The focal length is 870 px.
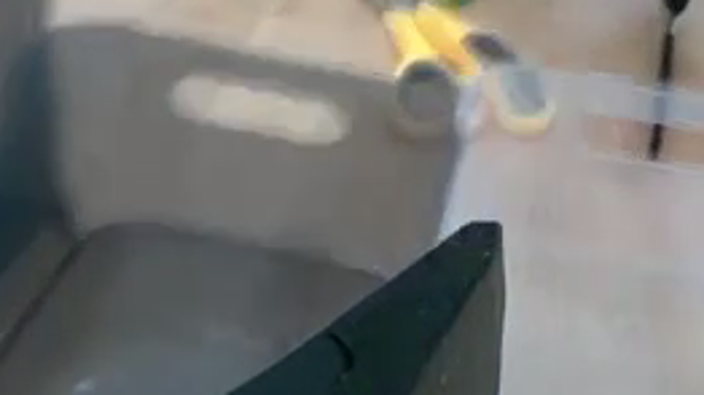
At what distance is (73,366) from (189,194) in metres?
0.074

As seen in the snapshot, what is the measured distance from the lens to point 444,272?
89 mm

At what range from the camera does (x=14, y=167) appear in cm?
31.9

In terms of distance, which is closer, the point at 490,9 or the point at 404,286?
the point at 404,286

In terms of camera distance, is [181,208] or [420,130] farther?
[181,208]

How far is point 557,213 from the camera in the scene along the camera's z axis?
35.1cm

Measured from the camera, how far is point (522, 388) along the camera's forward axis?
0.297 m

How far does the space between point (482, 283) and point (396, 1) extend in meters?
0.373

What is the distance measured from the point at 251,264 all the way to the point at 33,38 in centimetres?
10.5

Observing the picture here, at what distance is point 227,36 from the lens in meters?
0.426

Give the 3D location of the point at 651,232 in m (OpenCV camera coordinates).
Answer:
(0.122, 0.015, 0.344)

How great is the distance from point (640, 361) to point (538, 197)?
0.083 m

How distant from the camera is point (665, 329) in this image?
313 millimetres

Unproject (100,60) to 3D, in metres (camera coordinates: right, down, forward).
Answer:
(-0.083, -0.048, 0.319)

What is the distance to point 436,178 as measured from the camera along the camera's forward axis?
0.302 m

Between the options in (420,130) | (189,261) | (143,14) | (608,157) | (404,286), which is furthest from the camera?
(143,14)

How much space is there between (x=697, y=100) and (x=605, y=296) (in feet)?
0.270

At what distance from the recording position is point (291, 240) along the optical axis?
0.339 meters

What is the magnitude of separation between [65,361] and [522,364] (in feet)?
0.477

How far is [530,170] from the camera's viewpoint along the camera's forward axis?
0.368 m

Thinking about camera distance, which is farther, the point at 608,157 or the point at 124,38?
the point at 608,157

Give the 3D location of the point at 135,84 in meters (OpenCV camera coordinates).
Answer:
(-0.073, -0.040, 0.323)

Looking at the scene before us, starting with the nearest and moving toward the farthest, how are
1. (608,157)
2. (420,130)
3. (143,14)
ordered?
1. (420,130)
2. (608,157)
3. (143,14)
